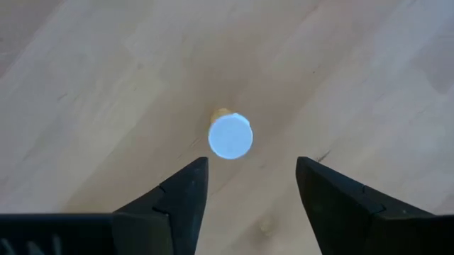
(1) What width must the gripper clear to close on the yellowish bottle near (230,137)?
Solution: around 3cm
